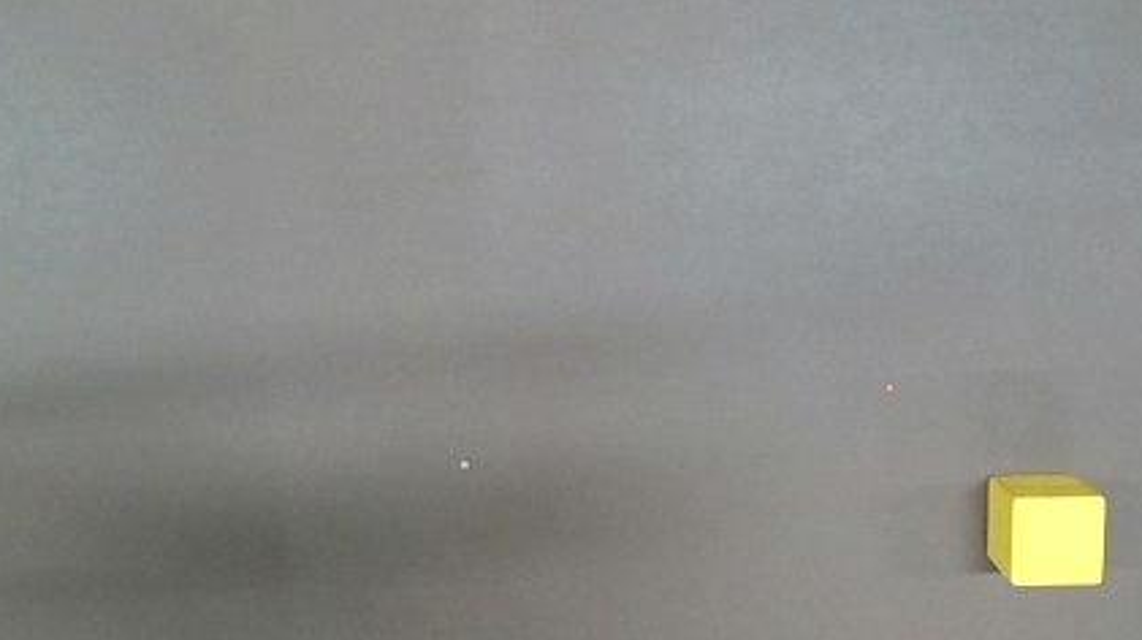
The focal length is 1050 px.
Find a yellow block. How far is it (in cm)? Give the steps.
Position in the image: (1048, 516)
Opposite edges: (988, 530), (1102, 530)
Apparent size = 1102 - 988 = 114 px
Actual size ≈ 6.0 cm
Depth = focal length * actual size / apparent size = 1050 * 6.0 / 114 = 55.3 cm
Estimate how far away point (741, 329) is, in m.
0.595
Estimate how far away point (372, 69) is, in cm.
57.5
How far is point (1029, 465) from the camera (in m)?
0.604
